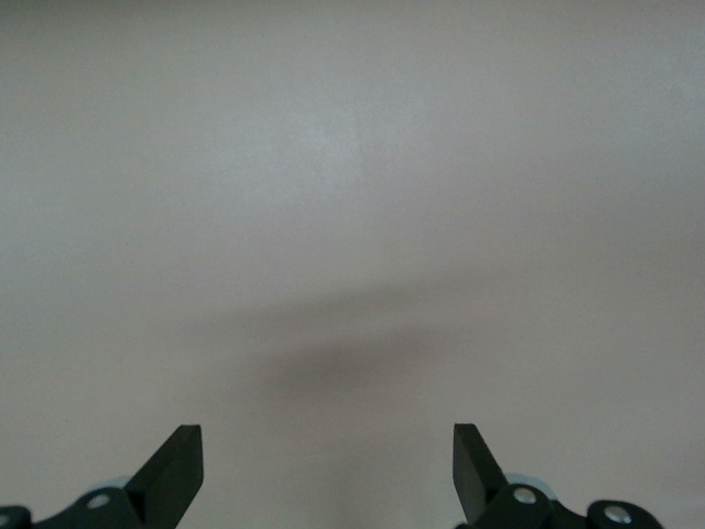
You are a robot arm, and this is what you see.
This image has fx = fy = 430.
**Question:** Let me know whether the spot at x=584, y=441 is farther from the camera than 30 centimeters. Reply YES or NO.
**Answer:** YES.

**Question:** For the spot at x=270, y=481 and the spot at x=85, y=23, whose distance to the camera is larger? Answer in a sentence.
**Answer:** Looking at the spot at x=270, y=481 and the spot at x=85, y=23, the one further back is the spot at x=270, y=481.

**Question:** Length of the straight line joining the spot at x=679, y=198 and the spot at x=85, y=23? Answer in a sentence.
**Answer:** distance from the spot at x=679, y=198 to the spot at x=85, y=23 is roughly 78.9 centimeters

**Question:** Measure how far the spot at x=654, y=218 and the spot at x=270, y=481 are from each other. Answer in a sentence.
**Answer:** distance from the spot at x=654, y=218 to the spot at x=270, y=481 is roughly 64.6 centimeters

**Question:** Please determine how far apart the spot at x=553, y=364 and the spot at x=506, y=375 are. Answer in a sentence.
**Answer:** The direct distance between the spot at x=553, y=364 and the spot at x=506, y=375 works out to 6.9 centimeters.

